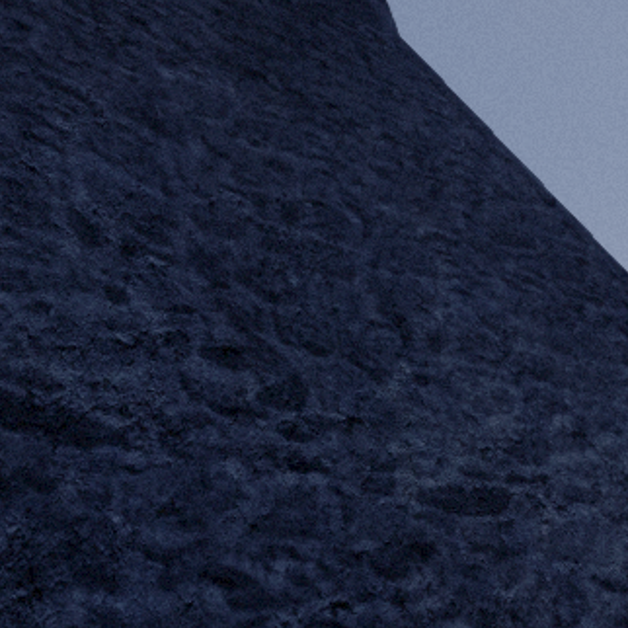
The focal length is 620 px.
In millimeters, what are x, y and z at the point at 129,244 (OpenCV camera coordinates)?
(-719, -255, 2420)

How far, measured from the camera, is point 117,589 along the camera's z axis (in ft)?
5.57

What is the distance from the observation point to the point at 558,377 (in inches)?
135

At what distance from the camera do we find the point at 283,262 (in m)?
2.86

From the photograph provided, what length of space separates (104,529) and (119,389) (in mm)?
495

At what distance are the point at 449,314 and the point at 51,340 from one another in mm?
1986

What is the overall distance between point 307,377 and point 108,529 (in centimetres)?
108

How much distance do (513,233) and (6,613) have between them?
3.38 metres

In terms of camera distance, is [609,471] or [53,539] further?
[609,471]

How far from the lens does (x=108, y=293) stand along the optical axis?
7.35 ft

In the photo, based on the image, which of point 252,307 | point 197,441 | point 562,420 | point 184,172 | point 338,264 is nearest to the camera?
point 197,441

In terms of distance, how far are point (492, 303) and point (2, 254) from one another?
244cm

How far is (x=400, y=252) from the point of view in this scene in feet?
11.0

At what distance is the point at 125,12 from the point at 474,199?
212 cm

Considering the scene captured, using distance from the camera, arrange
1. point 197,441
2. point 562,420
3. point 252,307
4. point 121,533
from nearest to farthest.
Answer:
point 121,533 → point 197,441 → point 252,307 → point 562,420

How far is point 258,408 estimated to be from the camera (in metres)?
2.37

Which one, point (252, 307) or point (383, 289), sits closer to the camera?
point (252, 307)

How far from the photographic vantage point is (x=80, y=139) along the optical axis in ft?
8.37

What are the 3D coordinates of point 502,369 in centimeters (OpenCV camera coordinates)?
(92, 30, 324)

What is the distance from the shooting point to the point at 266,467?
225 cm

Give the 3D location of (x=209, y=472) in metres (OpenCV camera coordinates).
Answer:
(-0.37, 0.56, 2.10)

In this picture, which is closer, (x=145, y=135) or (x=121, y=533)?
(x=121, y=533)

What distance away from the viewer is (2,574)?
154cm
